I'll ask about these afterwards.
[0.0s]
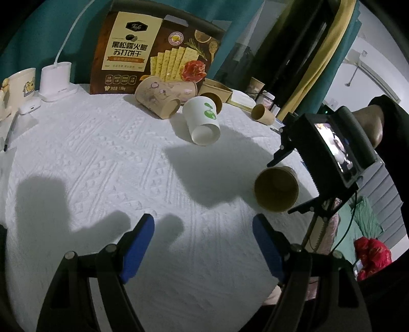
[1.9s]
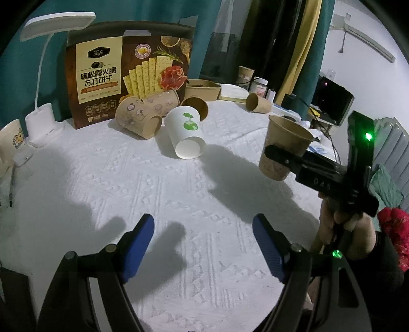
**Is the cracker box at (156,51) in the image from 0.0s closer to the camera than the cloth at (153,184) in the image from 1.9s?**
no

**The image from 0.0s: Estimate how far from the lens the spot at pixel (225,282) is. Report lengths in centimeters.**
13.8 cm

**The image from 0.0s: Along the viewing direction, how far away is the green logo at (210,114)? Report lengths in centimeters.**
27.2 cm

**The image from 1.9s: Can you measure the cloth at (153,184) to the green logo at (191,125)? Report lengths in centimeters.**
11.4 cm

